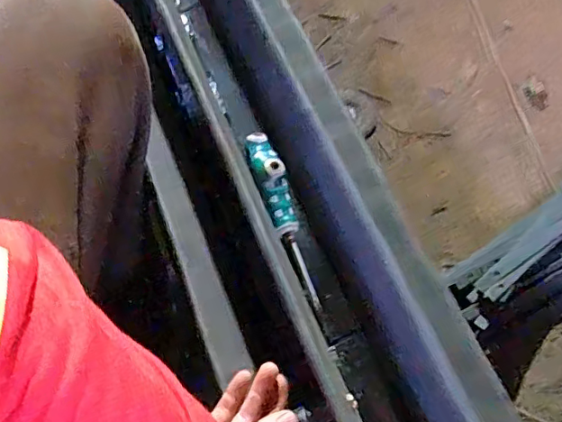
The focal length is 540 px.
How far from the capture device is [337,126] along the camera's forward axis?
541 mm

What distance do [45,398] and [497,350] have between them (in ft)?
1.99

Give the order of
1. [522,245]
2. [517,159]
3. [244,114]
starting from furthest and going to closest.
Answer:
1. [517,159]
2. [522,245]
3. [244,114]

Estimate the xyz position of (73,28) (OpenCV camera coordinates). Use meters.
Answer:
(-0.155, -0.136, 0.401)

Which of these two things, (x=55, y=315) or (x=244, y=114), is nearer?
(x=55, y=315)

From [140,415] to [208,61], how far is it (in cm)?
42.8

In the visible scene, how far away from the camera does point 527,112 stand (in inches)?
33.73

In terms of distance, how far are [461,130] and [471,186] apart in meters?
0.10

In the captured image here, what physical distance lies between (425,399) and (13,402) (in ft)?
1.04

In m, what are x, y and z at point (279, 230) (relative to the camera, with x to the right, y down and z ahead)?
(-0.001, 0.017, 0.469)

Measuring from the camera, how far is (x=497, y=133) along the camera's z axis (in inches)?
32.81

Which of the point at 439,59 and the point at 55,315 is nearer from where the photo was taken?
the point at 55,315

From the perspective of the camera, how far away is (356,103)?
861 millimetres

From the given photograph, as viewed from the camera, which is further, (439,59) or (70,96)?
(439,59)

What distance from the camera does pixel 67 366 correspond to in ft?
0.71

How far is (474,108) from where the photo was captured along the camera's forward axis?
33.66 inches

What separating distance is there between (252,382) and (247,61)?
12.72 inches

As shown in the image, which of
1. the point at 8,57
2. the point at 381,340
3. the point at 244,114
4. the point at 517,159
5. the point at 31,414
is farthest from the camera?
the point at 517,159

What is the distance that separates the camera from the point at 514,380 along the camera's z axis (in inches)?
26.43

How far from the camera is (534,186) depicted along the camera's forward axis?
0.79 m

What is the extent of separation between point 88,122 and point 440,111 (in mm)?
614

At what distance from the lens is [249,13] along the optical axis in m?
0.57

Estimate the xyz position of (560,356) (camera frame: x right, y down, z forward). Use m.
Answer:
(0.358, 0.186, 0.686)
